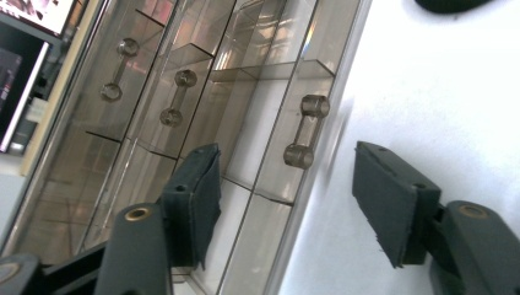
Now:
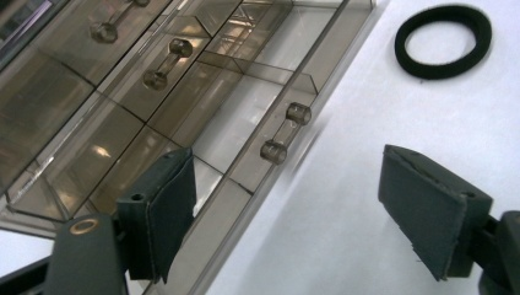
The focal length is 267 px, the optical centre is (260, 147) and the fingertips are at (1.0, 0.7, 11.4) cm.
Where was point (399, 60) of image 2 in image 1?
[420, 1]
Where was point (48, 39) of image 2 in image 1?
[71, 114]
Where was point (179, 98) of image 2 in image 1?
[201, 125]
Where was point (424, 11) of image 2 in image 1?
out of view
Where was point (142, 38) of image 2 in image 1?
[149, 81]
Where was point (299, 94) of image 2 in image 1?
[311, 83]
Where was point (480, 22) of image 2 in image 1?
out of view
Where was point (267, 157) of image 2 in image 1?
[292, 164]
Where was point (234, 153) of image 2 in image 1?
[258, 165]
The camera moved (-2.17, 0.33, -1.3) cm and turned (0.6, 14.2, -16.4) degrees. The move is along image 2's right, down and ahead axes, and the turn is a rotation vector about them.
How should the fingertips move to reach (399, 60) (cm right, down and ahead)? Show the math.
Match in image 1: (420, 1)
Lens distortion: small
Without the rotation = (420, 1) rotated by (-0.6, -14.2, 16.4) degrees = (369, 58)
Shift in x = 369 - 399 = -30 px
Pixels from centre = 369 - 260 = 109 px
Depth = (focal length × move right - pixels from centre × move ahead) / shift = (267 × (-2.17) - 109 × (-1.3)) / (-30) = (-579.39 - (-141.7)) / (-30) = -437.69 / (-30) = 14.6 cm
Right of the camera = (x - centre x) × depth / focal length = (399 - 260) × 14.6 / 267 = 7.6 cm
Down from the camera = (y - centre y) × depth / focal length = (60 - 147) × 14.6 / 267 = -4.8 cm
From the fingertips = (right, down, depth) - fingertips = (7.6, -4.8, 14.6) - (1.0, 0.7, 11.4) = (6.6, -5.5, 3.2) cm
If I closed now, would that point be between the fingertips? no
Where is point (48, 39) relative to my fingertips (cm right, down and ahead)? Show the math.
Match in image 1: (71, 114)
Lens distortion: small
Without the rotation = (71, 114) rotated by (-0.6, -14.2, 16.4) degrees = (-28, 34)
Shift in x = -28 - 48 = -76 px
Pixels from centre = -28 - 260 = -288 px
Depth = (focal length × move right - pixels from centre × move ahead) / shift = (267 × (-2.17) - (-288) × (-1.3)) / (-76) = (-579.39 - 374.4) / (-76) = -953.79 / (-76) = 12.5 cm
Right of the camera = (x - centre x) × depth / focal length = (48 - 260) × 12.5 / 267 = -9.9 cm
Down from the camera = (y - centre y) × depth / focal length = (39 - 147) × 12.5 / 267 = -5.1 cm
From the fingertips = (right, down, depth) - fingertips = (-9.9, -5.1, 12.5) - (1.0, 0.7, 11.4) = (-10.9, -5.8, 1.1) cm
If I closed now, would that point be between the fingertips? no
